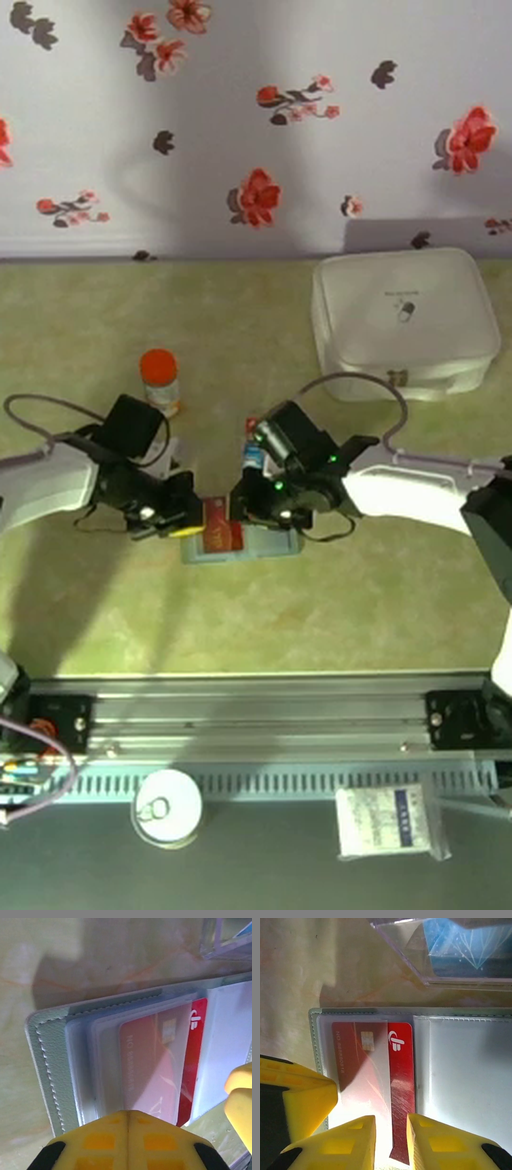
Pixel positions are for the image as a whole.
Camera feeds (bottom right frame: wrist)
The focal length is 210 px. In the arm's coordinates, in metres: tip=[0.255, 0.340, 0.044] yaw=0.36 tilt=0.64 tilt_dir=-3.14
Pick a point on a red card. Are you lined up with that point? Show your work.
Red card: pixel (399, 1075)
Going straight down, the gripper lands at: (413, 1104)
Offset right in the picture ≈ -0.008 m
Offset up in the picture ≈ 0.016 m
Picture right, in the arm's axes = (cos(yaw), sin(yaw)) = (cos(0.36), sin(0.36)) = (0.936, 0.352)
Picture up, in the arm's axes = (-sin(yaw), cos(yaw)) = (-0.352, 0.936)
Move = offset right · picture right + offset up · picture up = -0.008 · (0.936, 0.352) + 0.016 · (-0.352, 0.936) = (-0.013, 0.012) m
Goal = tip + move = (0.255, 0.340) + (-0.013, 0.012) = (0.242, 0.352) m
Length of the move = √((-0.013)² + 0.012²) = 0.018 m
Lined up (within 0.02 m)? 0.018 < 0.02, so yes
